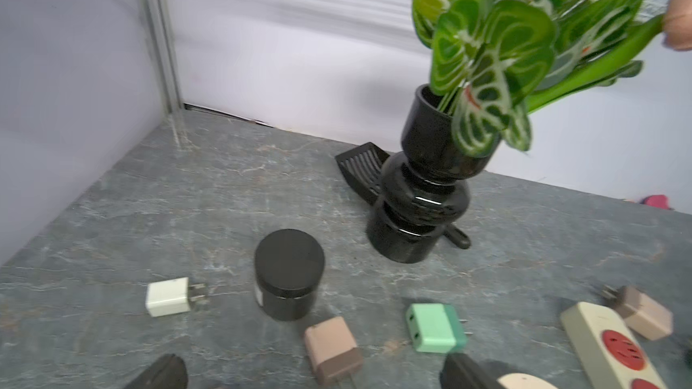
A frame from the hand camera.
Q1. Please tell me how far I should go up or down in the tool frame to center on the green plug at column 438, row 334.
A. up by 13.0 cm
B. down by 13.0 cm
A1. B

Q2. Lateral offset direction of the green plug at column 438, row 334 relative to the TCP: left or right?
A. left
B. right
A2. B

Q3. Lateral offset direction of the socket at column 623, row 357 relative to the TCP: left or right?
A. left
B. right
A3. B

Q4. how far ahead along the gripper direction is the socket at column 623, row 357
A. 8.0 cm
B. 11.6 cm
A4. B

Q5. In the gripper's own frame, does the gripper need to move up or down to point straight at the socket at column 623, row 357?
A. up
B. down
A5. B

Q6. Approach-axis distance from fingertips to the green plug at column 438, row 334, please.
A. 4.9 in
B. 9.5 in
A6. A

